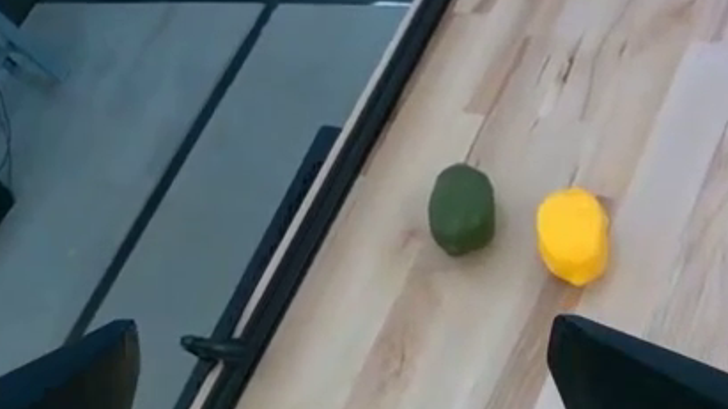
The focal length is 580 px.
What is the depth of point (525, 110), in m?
0.50
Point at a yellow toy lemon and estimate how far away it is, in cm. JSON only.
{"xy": [571, 211], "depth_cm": 39.7}
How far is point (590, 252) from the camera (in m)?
0.38
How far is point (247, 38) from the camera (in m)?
2.30
